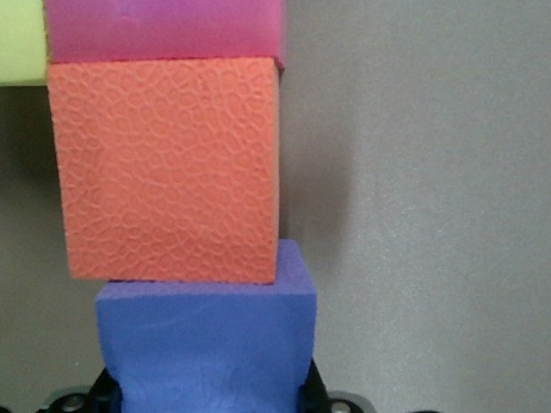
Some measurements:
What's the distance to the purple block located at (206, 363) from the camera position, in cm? Approximately 12.5 cm.
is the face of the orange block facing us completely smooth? No, that face has a bumpy, pebbled texture.
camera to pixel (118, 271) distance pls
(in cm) Looks like 12.5 cm.
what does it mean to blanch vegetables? Boil briefly, then cool in ice water
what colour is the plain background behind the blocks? The background is grey.
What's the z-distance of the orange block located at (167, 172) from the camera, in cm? About 11.9 cm from the camera.
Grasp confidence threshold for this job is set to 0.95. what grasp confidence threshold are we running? 0.95
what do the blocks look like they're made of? Soft foam
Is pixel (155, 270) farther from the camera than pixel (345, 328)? No
